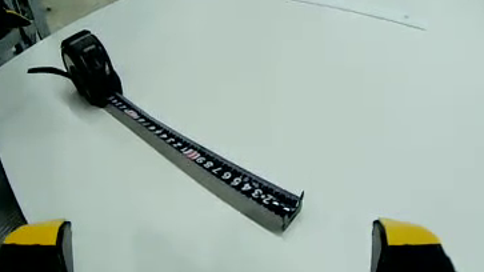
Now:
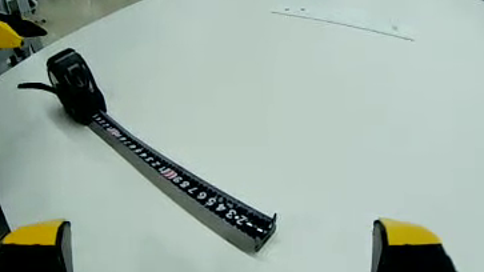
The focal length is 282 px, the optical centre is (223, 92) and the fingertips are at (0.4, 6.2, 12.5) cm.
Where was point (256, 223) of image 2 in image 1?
[283, 202]
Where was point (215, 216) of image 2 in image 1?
[241, 195]
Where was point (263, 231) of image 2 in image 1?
[290, 209]
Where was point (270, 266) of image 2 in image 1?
[290, 248]
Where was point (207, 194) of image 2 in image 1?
[232, 174]
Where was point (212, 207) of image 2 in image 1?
[238, 186]
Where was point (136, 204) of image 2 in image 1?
[157, 185]
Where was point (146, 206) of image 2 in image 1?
[166, 186]
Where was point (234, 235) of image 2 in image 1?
[260, 214]
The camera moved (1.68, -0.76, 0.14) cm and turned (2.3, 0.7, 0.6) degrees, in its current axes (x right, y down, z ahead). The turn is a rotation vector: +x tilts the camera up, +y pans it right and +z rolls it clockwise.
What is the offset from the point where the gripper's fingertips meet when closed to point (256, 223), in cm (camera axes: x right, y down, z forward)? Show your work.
Match in image 1: (283, 202)
Lens distortion: large, but it mostly cancels out here
Without the rotation = (283, 202) rotated by (-2.3, -0.7, -0.6) degrees = (282, 214)
Parallax in x = 282 - 256 = 26 px
Pixels from centre = 282 - 223 = 59 px
Depth = (focal length · move right - pixels from centre · move ahead) / parallax = (282 · 1.68 - 59 · 0.14) / 26 = (473.76 - 8.26) / 26 = 465.5 / 26 = 17.9 cm
Right of the camera ≈ 2.3 cm
Down from the camera ≈ 9.0 cm
From the fingertips = (right, down, depth) - fingertips = (2.3, 9.0, 17.9) - (0.4, 6.2, 12.5) = (1.9, 2.8, 5.4) cm
Between the fingers? no
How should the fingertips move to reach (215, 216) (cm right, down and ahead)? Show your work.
Match in image 1: (241, 195)
Lens distortion: small
Without the rotation = (241, 195) rotated by (-2.3, -0.7, -0.6) degrees = (239, 208)
Parallax in x = 239 - 215 = 24 px
Pixels from centre = 239 - 223 = 16 px
Depth = (focal length · move right - pixels from centre · move ahead) / parallax = (282 · 1.68 - 16 · 0.14) / 24 = (473.76 - 2.24) / 24 = 471.52 / 24 = 19.6 cm
Right of the camera ≈ -0.6 cm
Down from the camera ≈ 9.3 cm
From the fingertips = (right, down, depth) - fingertips = (-0.6, 9.3, 19.6) - (0.4, 6.2, 12.5) = (-1.0, 3.1, 7.1) cm
Between the fingers? no
